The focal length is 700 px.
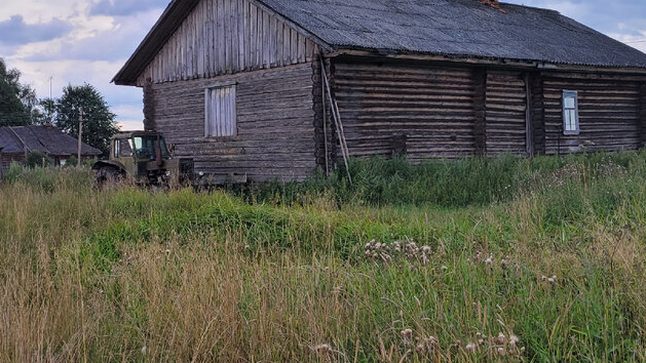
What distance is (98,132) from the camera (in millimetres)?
62964

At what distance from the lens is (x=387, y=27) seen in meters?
17.7

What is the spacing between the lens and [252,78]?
1751 centimetres

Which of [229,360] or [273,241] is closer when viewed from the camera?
[229,360]

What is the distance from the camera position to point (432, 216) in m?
9.74

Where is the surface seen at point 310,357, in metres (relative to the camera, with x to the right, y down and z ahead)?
(-0.07, 0.88, 3.54)

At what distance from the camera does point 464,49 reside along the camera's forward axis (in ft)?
58.3

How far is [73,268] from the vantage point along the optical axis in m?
5.99

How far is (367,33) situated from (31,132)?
44148 millimetres

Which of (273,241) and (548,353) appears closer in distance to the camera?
(548,353)

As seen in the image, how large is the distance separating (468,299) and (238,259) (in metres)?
1.87

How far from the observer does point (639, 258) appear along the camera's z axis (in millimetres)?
4223

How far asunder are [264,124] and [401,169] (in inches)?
162

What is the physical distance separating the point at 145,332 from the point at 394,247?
6.96ft

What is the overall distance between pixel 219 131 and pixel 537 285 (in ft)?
49.6

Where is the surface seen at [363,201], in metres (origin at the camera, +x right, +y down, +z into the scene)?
(0.66, 0.34, 12.10)

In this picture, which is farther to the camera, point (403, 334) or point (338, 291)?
point (338, 291)

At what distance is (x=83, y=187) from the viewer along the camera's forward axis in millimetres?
13078

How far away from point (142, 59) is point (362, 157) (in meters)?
8.70

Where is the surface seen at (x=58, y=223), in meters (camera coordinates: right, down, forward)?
(-3.33, 0.52, 8.48)

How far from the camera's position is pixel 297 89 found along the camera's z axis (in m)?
16.3

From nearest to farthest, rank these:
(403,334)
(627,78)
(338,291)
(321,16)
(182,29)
(403,334), (338,291), (321,16), (182,29), (627,78)

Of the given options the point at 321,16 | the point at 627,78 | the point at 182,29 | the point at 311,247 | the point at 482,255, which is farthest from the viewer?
the point at 627,78
